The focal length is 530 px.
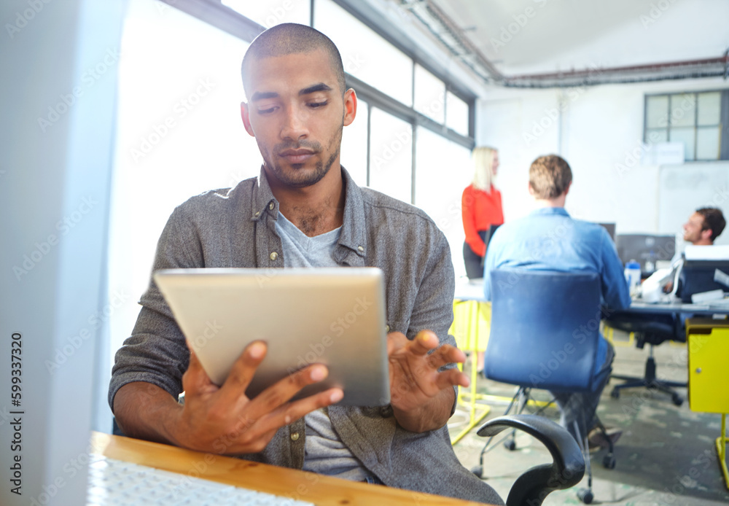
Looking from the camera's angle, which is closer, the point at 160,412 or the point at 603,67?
the point at 160,412

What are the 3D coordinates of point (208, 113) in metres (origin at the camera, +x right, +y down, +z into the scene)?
(-0.80, -0.72, 2.72)

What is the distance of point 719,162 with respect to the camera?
6.67 m

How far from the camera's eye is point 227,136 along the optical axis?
114 inches

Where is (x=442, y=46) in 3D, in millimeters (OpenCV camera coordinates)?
(865, -2302, 5891)

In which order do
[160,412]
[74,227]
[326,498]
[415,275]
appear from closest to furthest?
1. [74,227]
2. [326,498]
3. [160,412]
4. [415,275]

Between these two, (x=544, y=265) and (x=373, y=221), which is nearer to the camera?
(x=373, y=221)

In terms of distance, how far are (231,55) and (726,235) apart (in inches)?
259

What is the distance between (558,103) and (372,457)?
7.46 m

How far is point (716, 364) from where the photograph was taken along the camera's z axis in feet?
7.57

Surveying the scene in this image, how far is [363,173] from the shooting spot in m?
4.67

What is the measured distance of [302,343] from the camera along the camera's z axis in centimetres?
61

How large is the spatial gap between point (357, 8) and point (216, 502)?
175 inches

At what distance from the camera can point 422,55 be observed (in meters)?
5.70

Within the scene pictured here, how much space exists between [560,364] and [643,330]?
5.27 ft

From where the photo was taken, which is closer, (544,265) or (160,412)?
(160,412)

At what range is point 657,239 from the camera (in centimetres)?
461

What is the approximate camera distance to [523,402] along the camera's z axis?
2742mm

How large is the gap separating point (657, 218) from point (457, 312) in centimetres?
512

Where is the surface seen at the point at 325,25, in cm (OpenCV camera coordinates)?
(-29, -172, 400)

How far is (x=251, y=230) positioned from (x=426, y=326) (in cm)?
42

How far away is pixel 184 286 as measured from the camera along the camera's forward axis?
553 mm

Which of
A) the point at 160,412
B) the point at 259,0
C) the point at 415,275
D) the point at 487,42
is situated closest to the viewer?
the point at 160,412
